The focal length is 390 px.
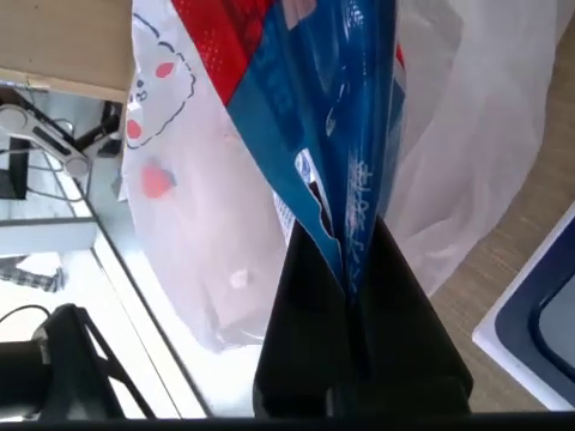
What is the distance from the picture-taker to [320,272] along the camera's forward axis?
87mm

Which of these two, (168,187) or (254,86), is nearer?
(254,86)

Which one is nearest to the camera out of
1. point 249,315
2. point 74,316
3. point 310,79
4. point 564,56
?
point 310,79

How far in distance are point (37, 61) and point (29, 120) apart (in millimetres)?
1232

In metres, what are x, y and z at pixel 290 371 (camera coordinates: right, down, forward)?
(0.001, 0.028, 0.071)

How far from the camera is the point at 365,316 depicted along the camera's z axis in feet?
0.25

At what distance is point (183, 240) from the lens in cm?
25.8

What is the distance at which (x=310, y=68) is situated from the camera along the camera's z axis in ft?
0.22

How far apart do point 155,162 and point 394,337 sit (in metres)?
0.22

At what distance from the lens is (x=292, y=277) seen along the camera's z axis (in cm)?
8.6

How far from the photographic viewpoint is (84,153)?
5.757 feet

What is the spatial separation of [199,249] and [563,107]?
0.21 m

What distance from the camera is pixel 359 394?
0.205 feet

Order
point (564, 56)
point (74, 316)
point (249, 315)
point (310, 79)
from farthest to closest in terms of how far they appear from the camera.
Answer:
point (74, 316) → point (249, 315) → point (564, 56) → point (310, 79)

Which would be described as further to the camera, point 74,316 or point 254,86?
point 74,316

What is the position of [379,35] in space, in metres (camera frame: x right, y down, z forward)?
(0.014, -0.029, 0.061)

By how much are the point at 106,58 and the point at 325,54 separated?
1.832 feet

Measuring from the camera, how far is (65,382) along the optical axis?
433mm

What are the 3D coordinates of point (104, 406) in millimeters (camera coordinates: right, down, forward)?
(-191, 200, 415)

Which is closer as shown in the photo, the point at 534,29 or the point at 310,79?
the point at 310,79

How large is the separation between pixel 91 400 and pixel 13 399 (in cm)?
8.2

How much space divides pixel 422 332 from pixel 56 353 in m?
0.49

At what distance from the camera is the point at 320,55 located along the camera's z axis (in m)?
0.07
